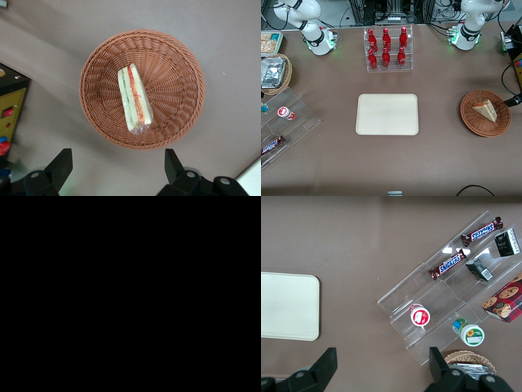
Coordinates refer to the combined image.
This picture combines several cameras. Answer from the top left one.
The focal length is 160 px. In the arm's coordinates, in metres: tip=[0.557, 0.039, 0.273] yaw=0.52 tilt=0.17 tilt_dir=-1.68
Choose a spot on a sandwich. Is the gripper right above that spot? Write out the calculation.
Sandwich: at (135, 100)
Spot straight below the gripper: (133, 99)
Offset right in the image ≈ 0.003 m
Offset up in the image ≈ -0.001 m
Image right, in the arm's axes = (cos(yaw), sin(yaw)) = (cos(0.52), sin(0.52)) = (0.868, 0.497)
Image up, in the arm's axes = (-sin(yaw), cos(yaw)) = (-0.497, 0.868)
Move = offset right × image right + offset up × image up = 0.003 × (0.868, 0.497) + (-0.001) × (-0.497, 0.868) = (0.003, 0.001) m
Target = tip + move = (0.557, 0.039) + (0.003, 0.001) = (0.560, 0.040) m
Distance to move = √(0.003² + 0.001²) = 0.003 m
Lined up (within 0.02 m)? 0.003 < 0.02, so yes
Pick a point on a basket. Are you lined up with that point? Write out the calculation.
Basket: at (179, 74)
Spot straight below the gripper: (133, 99)
Offset right in the image ≈ 0.106 m
Offset up in the image ≈ 0.042 m
Image right, in the arm's axes = (cos(yaw), sin(yaw)) = (cos(0.52), sin(0.52)) = (0.868, 0.497)
Image up, in the arm's axes = (-sin(yaw), cos(yaw)) = (-0.497, 0.868)
Move = offset right × image right + offset up × image up = 0.106 × (0.868, 0.497) + 0.042 × (-0.497, 0.868) = (0.071, 0.089) m
Target = tip + move = (0.557, 0.039) + (0.071, 0.089) = (0.628, 0.128) m
Distance to move = √(0.071² + 0.089²) = 0.114 m
Lined up (within 0.02 m)? 0.114 ≥ 0.02, so no
